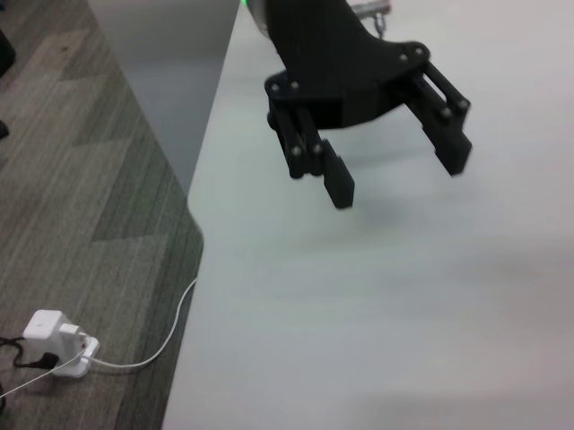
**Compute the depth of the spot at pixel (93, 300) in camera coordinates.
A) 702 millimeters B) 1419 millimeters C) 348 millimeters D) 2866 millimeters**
B)

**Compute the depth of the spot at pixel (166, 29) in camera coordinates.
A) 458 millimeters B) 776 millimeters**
B)

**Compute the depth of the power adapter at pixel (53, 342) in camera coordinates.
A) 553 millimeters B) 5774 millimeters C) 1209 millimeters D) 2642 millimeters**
C)

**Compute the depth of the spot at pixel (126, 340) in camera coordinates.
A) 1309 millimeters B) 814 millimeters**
A)

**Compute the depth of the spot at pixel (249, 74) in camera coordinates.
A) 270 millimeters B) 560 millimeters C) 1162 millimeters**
B)

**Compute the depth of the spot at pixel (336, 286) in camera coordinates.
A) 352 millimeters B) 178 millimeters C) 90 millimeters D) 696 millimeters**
A)

